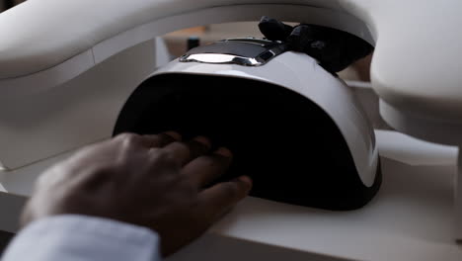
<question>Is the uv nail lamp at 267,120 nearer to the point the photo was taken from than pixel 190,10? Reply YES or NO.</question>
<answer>YES</answer>
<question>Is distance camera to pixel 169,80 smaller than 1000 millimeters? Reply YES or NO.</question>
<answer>YES</answer>
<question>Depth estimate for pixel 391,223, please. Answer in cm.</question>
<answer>58.7 centimeters</answer>
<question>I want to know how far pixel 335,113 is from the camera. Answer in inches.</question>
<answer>22.9 inches</answer>
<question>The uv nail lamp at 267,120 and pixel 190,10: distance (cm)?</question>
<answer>22.1 centimeters</answer>
